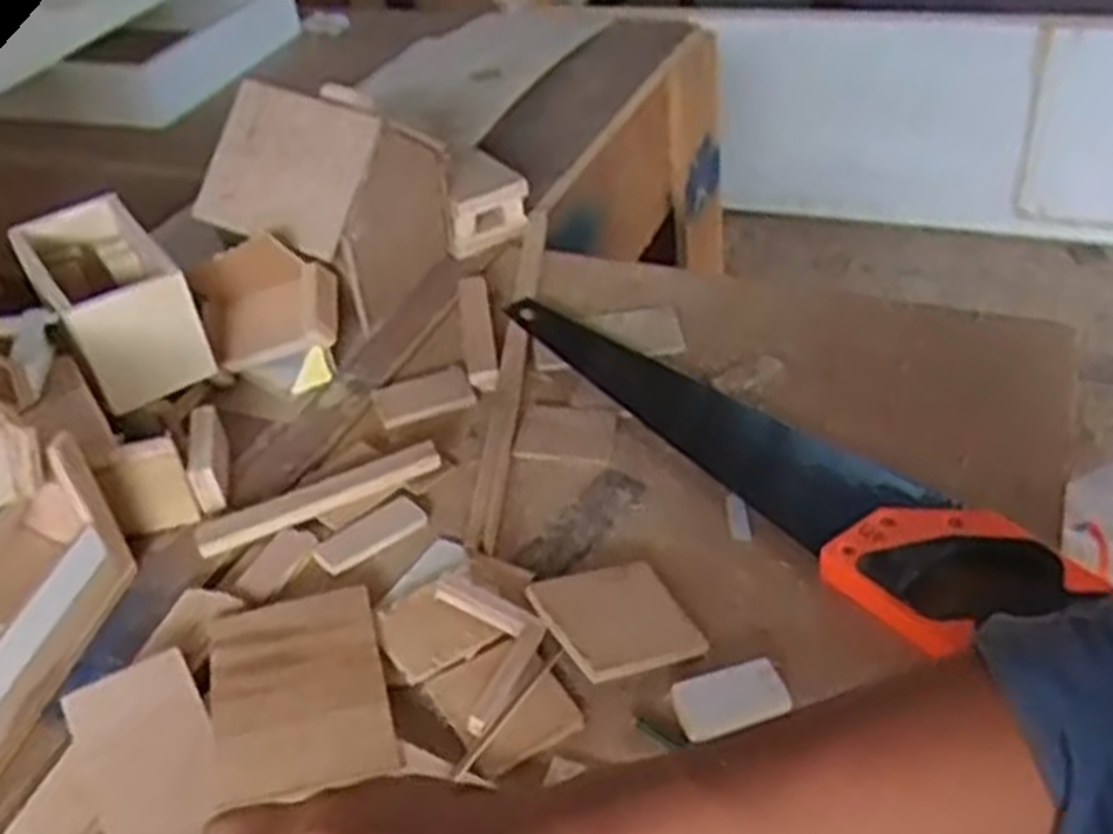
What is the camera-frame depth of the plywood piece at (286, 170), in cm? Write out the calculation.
Edge pixels: (291, 90), (242, 236)
Actual size across the view ~ 13.0 cm
Apparent size = sqrt((291 - 242)**2 + (236 - 90)**2) = 154 px
Focal length ~ 1090 px
Distance from the camera = focal length * actual size / apparent size = 1090 * 13.0 / 154 = 92.0 cm
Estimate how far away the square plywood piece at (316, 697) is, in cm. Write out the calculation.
Edge pixels: (272, 604), (311, 796)
Actual size across the view ~ 11.7 cm
Apparent size = sqrt((311 - 272)**2 + (796 - 604)**2) = 196 px
Distance from the camera = focal length * actual size / apparent size = 1090 * 11.7 / 196 = 65.1 cm
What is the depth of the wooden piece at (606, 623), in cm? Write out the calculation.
Edge pixels: (526, 588), (708, 648)
Actual size across the view ~ 11.8 cm
Apparent size = sqrt((708 - 526)**2 + (648 - 588)**2) = 192 px
Distance from the camera = focal length * actual size / apparent size = 1090 * 11.8 / 192 = 67.0 cm
